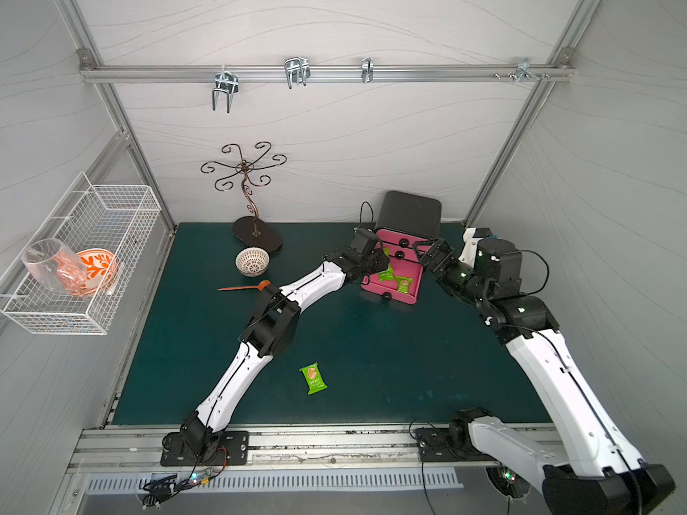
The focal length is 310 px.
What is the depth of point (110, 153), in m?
0.870
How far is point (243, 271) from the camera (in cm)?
106.8
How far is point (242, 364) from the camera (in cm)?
64.6
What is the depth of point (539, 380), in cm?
45.9
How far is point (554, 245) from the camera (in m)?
0.848
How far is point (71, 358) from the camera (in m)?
0.735
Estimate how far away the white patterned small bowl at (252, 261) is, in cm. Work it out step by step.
Opposite edges: (245, 275), (259, 247)
Physical size ~ 10.8 cm
Apparent size = sqrt((259 - 245)**2 + (275 - 247)**2) = 31 px
Distance from the camera = focal length * physical size / apparent size = 310 * 10.8 / 31 = 108.0 cm
